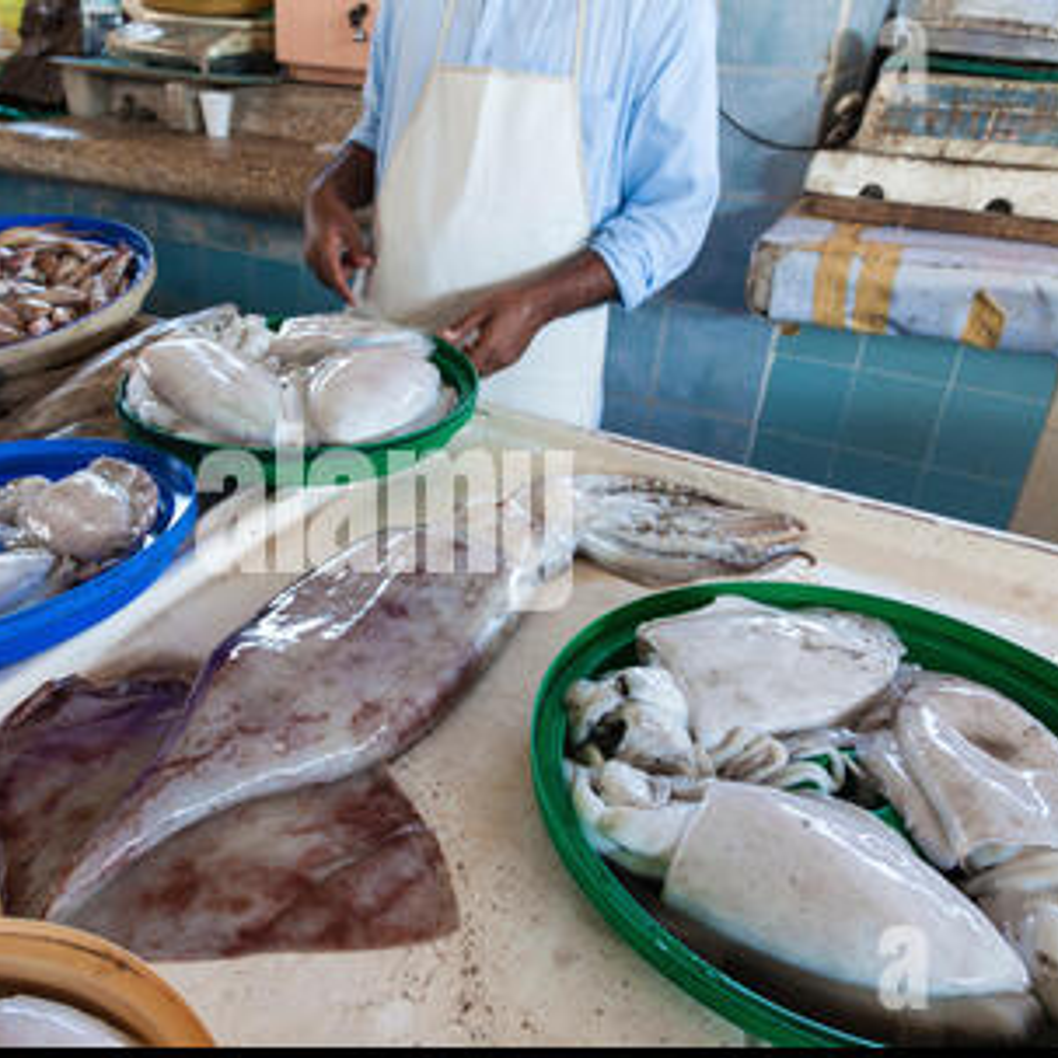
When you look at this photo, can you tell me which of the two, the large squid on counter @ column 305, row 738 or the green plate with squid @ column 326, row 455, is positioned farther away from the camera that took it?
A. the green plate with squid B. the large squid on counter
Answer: A
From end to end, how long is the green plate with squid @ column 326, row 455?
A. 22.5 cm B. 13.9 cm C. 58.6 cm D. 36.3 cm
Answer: D
